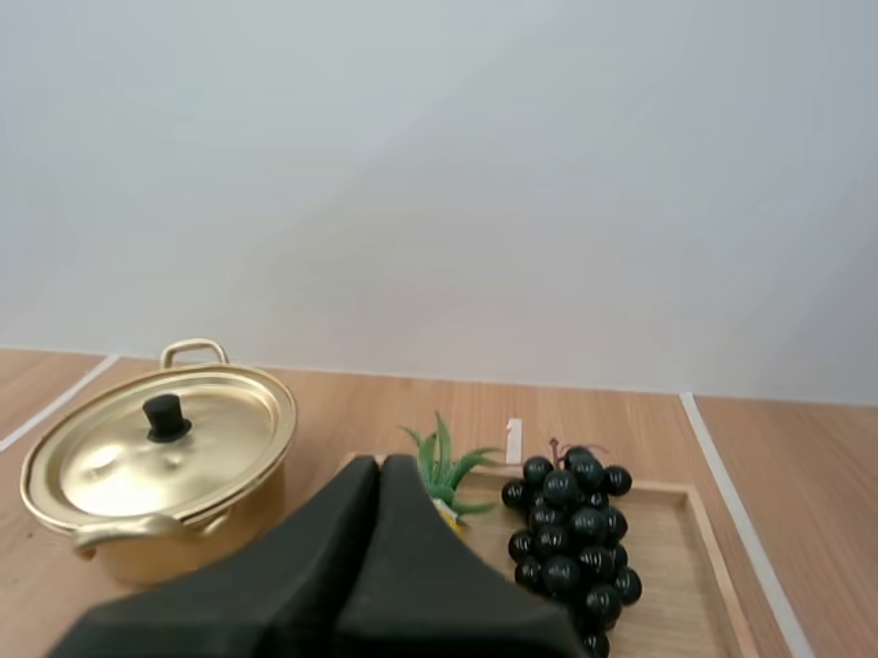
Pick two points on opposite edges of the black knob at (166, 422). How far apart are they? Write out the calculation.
Physical size ≈ 3.0 cm
Edge pixels: (158, 397), (173, 440)
Size in the image = √((173 − 158)² + (440 − 397)²) = 46 px
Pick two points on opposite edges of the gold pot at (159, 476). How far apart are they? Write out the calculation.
Physical size ≈ 16.4 cm
Edge pixels: (71, 537), (288, 390)
Size in the image = √((288 − 71)² + (537 − 390)²) = 262 px
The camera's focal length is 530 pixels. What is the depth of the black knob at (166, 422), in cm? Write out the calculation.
Depth = focal length × physical size ÷ size in the image = 530 × 3.0 ÷ 46 = 34.6 cm
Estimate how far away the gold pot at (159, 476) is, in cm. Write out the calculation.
Depth = focal length × physical size ÷ size in the image = 530 × 16.4 ÷ 262 = 33.2 cm
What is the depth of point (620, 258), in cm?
45.5
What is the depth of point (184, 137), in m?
0.457
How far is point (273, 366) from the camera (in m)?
0.572
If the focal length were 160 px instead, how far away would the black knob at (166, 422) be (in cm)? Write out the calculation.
Depth = focal length × physical size ÷ size in the image = 160 × 3.0 ÷ 46 = 10.4 cm
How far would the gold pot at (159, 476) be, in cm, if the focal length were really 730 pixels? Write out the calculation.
Depth = focal length × physical size ÷ size in the image = 730 × 16.4 ÷ 262 = 45.7 cm
